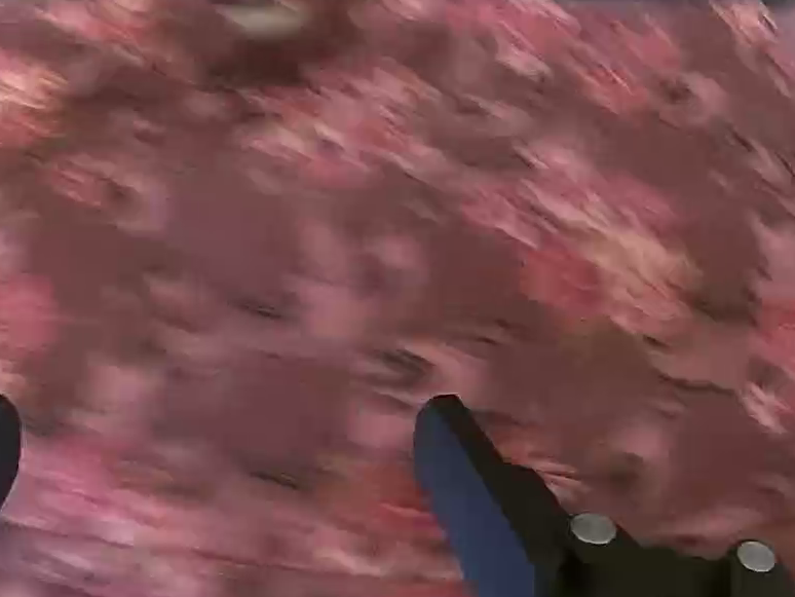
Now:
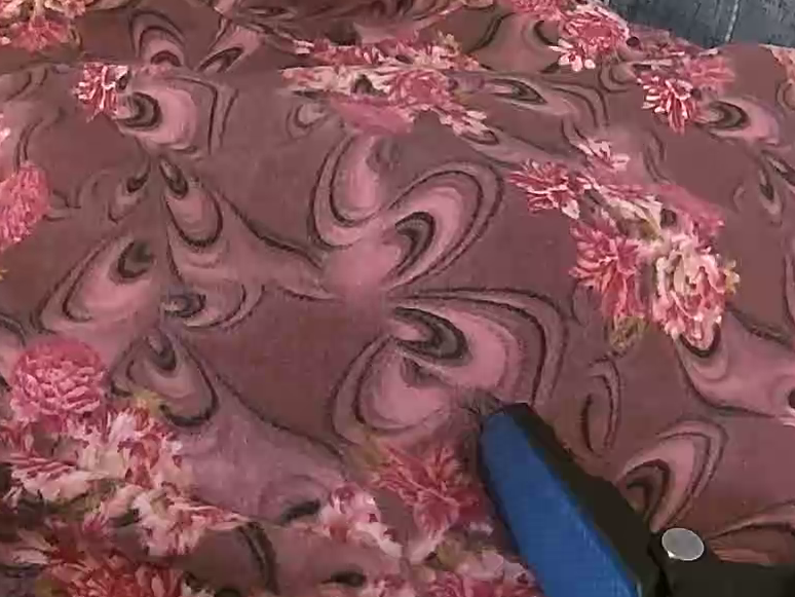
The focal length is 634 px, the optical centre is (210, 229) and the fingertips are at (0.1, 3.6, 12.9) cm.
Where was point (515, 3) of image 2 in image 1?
[455, 17]
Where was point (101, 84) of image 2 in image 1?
[82, 180]
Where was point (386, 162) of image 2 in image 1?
[344, 217]
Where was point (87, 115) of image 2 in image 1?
[77, 214]
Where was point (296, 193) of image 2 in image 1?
[267, 261]
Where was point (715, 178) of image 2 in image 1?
[664, 165]
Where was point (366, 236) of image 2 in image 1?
[332, 291]
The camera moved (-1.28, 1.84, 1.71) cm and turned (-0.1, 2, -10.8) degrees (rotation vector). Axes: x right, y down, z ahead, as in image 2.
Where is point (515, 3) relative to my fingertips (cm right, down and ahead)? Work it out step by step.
Match in image 1: (455, 17)
Lens distortion: too large to triangulate
Estimated depth ≈ 18.9 cm
Right of the camera ≈ 10.4 cm
Down from the camera ≈ -7.7 cm
Offset = (right, down, depth) − fingertips = (10.4, -7.7, 18.9) − (0.1, 3.6, 12.9) = (10.3, -11.3, 6.0) cm
If I closed now, would that point be between the fingertips? no
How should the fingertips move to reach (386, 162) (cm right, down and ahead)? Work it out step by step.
Match in image 1: (344, 217)
Lens distortion: small
With the camera's turn undone = (344, 217) rotated by (0.1, -2, 10.8) degrees = (321, 239)
Disparity in y = 239 − 162 = 77 px
Pixels from centre = 239 − 229 = 10 px
Depth = (focal length × move down − pixels from centre × move ahead) / disparity = (634 × 1.84 − 10 × 1.71) / 77 = (1166.56 − 17.1) / 77 = 1149.46 / 77 = 14.9 cm
Right of the camera ≈ 4.3 cm
Down from the camera ≈ -1.6 cm
Offset = (right, down, depth) − fingertips = (4.3, -1.6, 14.9) − (0.1, 3.6, 12.9) = (4.2, -5.2, 2.0) cm
If I closed now, would that point be between the fingertips? no
